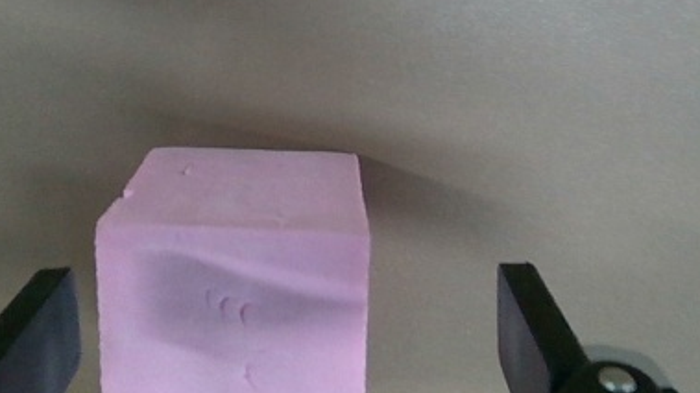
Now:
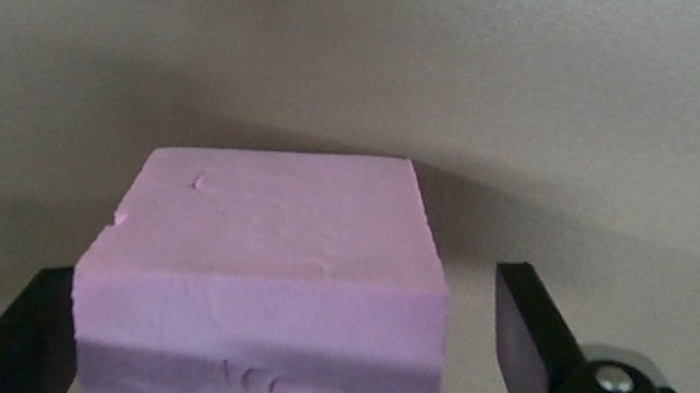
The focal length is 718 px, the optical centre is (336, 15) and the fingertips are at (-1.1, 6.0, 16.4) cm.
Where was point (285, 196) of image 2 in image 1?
[254, 178]
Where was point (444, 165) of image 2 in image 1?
[382, 158]
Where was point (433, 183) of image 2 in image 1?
[373, 172]
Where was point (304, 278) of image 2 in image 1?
[265, 228]
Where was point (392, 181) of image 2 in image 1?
[339, 169]
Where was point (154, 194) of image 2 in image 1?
[153, 178]
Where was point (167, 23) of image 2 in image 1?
[157, 44]
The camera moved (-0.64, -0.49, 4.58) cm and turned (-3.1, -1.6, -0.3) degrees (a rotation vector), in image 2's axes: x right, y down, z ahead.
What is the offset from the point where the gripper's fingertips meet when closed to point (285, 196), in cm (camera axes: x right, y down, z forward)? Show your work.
In image 1: (254, 178)
Lens distortion: small
Corrected for the turn = (254, 178) rotated by (3.1, 1.6, 0.3) degrees = (274, 137)
Shift in y = 137 - 196 = -59 px
Pixels from centre = 137 - 15 = 122 px
Depth = (focal length * move down - pixels from centre * move ahead) / shift = (718 * (-0.49) - 122 * 4.58) / (-59) = (-351.82 - 558.76) / (-59) = -910.58 / (-59) = 15.4 cm
Right of the camera = (x - centre x) * depth / focal length = (285 - 336) * 15.4 / 718 = -1.1 cm
Down from the camera = (y - centre y) * depth / focal length = (196 - 15) * 15.4 / 718 = 3.9 cm
Offset = (right, down, depth) - fingertips = (-1.1, 3.9, 15.4) - (-1.1, 6.0, 16.4) = (0.0, -2.1, -1.0) cm
Between the fingers? no
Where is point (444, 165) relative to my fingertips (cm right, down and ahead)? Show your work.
In image 1: (382, 158)
Lens distortion: small
Corrected for the turn = (382, 158) rotated by (3.1, 1.6, 0.3) degrees = (401, 119)
Shift in y = 119 - 165 = -46 px
Pixels from centre = 119 - 15 = 104 px
Depth = (focal length * move down - pixels from centre * move ahead) / shift = (718 * (-0.49) - 104 * 4.58) / (-46) = (-351.82 - 476.32) / (-46) = -828.14 / (-46) = 18.0 cm
Right of the camera = (x - centre x) * depth / focal length = (444 - 336) * 18.0 / 718 = 2.7 cm
Down from the camera = (y - centre y) * depth / focal length = (165 - 15) * 18.0 / 718 = 3.8 cm
Offset = (right, down, depth) - fingertips = (2.7, 3.8, 18.0) - (-1.1, 6.0, 16.4) = (3.8, -2.2, 1.6) cm
Between the fingers? no
